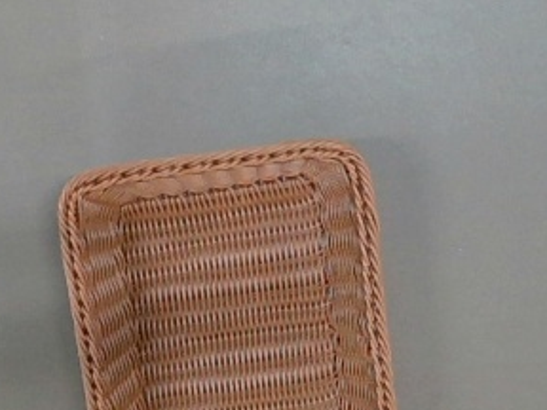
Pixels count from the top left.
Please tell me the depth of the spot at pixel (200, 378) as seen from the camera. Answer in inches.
24.9 in
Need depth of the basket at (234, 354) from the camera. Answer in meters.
0.631 m
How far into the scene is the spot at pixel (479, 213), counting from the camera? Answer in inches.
24.6 in
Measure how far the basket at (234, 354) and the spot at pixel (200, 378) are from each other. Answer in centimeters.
3.7 cm
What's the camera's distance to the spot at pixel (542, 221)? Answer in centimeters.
62.6 cm
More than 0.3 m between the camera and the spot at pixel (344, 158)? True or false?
True
